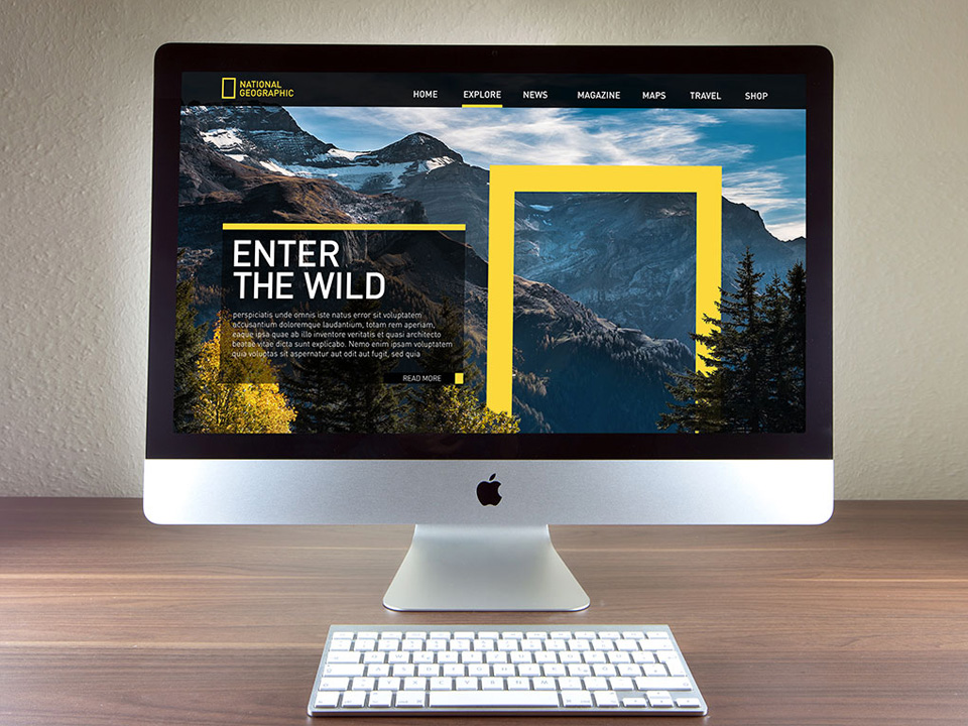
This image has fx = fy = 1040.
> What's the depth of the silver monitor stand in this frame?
approx. 988 millimetres
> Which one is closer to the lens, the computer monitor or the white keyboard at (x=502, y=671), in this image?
the white keyboard
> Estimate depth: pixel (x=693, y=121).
approx. 989 millimetres
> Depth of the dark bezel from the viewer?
approx. 990 millimetres
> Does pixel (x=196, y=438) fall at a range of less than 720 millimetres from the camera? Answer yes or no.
no
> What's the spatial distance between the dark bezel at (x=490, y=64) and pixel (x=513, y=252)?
approx. 181 millimetres
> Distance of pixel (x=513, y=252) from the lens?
approx. 986 millimetres
